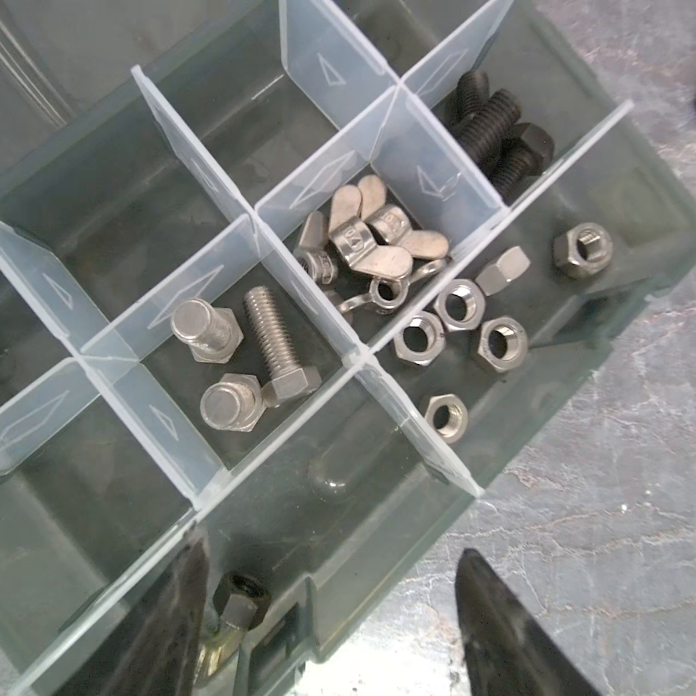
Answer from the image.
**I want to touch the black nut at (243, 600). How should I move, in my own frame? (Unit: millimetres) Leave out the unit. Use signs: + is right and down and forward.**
-34, +69, +35

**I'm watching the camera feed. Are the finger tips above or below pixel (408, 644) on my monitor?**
above

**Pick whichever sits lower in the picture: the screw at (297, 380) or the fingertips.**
the fingertips

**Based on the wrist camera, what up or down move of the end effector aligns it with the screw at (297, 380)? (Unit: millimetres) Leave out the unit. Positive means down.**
-1

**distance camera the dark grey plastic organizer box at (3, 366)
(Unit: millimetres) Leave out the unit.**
174

